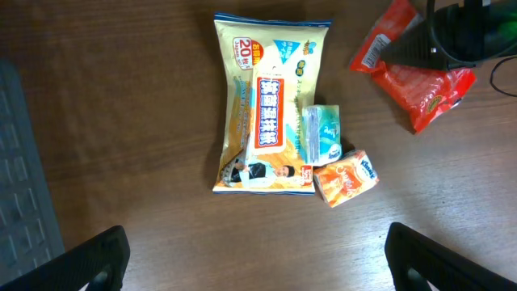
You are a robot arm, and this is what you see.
- Can I get the width of the green packet near (320, 153)? A rough figure will do.
- About 5 cm.
- At what distance from the camera does the green packet near (320, 153) appear? A rough figure will do.
- About 32 cm.
- Depth estimate for the yellow packet near (270, 48), please. A rough figure will do.
- About 29 cm.
- The length of the green packet near (320, 153) is what? A rough figure will do.
- About 7 cm.
